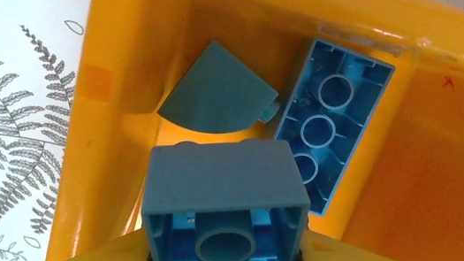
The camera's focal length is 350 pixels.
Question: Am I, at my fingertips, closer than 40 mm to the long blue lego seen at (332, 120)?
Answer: no

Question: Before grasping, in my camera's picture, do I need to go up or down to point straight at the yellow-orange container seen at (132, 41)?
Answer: I'd say up.

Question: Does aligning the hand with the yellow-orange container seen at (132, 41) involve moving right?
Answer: no

